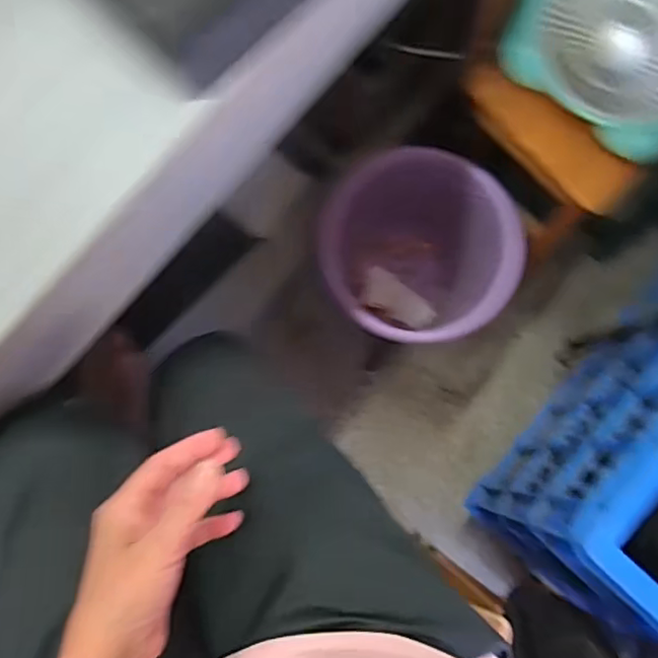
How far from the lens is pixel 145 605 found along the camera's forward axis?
0.353 m

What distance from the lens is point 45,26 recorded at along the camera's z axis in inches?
18.17

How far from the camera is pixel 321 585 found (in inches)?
18.64

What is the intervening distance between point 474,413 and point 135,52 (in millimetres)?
880

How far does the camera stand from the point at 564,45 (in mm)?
693

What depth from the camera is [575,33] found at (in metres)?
0.677

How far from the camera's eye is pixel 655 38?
0.639 meters

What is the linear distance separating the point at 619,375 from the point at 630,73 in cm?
40.8

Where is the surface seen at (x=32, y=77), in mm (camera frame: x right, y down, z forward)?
(-199, -167, 455)

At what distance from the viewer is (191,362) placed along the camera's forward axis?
61.7 centimetres

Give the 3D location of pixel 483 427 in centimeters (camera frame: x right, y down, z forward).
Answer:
(29.6, 19.3, 118.2)

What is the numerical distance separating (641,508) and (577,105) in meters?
0.455

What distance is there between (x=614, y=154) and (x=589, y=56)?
12.2 centimetres

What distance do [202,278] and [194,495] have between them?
0.617 metres

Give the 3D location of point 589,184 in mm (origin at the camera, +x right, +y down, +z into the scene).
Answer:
(322, -172, 786)

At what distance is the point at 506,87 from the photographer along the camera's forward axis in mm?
789

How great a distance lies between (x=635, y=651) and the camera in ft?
2.198

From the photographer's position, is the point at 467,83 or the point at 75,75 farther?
the point at 467,83

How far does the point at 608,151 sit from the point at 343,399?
592 millimetres
